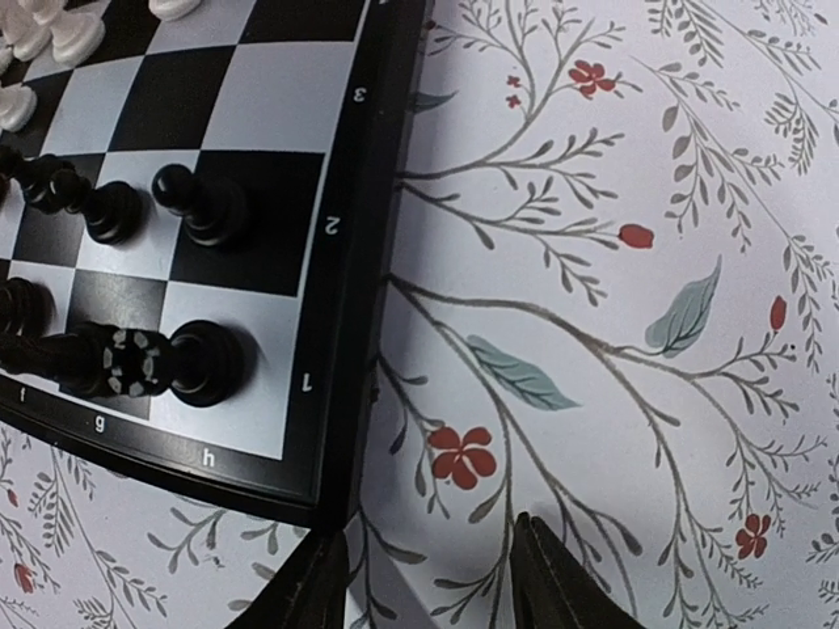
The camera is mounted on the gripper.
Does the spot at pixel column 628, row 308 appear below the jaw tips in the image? no
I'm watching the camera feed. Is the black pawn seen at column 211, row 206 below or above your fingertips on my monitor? above
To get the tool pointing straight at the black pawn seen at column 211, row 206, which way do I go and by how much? 4.7 cm left; 7.0 cm up
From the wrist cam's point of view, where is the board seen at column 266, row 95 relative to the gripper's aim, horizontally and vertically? 4.1 cm left; 9.4 cm up
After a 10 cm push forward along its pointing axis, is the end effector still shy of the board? no
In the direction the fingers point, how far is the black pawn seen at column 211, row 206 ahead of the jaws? roughly 2.9 cm
